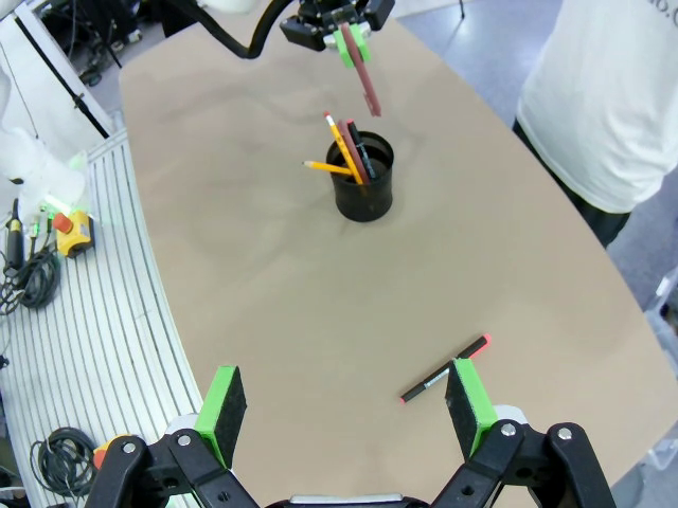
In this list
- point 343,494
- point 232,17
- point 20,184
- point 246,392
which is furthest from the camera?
point 232,17

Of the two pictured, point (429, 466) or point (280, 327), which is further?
point (280, 327)

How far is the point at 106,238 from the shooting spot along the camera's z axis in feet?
2.425

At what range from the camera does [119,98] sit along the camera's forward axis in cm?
212.0

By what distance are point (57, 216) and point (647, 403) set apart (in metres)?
1.116

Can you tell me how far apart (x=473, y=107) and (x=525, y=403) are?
472 mm

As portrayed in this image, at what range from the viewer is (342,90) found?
2.066 ft

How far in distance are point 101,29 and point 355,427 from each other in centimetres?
318.7

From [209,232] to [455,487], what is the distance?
0.537 meters

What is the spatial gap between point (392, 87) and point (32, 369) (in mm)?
961

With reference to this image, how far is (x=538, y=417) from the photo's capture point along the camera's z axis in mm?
411

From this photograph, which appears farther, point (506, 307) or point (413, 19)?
point (413, 19)

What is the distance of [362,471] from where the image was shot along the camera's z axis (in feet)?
1.362

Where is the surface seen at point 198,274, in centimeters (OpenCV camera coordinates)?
(-20.4, 1.7, 53.2)

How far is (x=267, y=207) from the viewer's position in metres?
0.559

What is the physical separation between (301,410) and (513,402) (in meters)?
0.264

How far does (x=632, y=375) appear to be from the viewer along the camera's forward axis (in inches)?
16.08

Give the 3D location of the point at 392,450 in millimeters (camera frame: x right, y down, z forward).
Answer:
(63, 225, 421)

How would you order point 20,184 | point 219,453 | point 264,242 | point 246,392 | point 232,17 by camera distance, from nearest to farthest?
point 219,453 < point 246,392 < point 264,242 < point 20,184 < point 232,17

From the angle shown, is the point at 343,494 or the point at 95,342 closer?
the point at 343,494

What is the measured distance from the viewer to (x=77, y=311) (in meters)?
0.685

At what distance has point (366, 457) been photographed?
0.421m

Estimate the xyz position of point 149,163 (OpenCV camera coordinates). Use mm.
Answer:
(-343, -180, 622)
